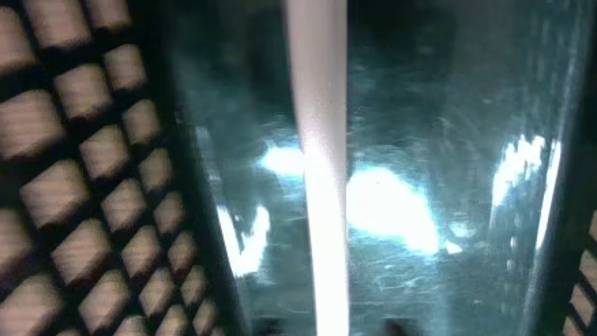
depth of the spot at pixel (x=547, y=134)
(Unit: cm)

11 cm

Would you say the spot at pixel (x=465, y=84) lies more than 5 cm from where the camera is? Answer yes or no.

yes

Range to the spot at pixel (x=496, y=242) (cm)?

13 cm

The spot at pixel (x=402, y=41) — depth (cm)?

11 cm

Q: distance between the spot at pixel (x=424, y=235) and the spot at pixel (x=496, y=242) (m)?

0.02 m

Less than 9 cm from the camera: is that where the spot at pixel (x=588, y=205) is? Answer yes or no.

no

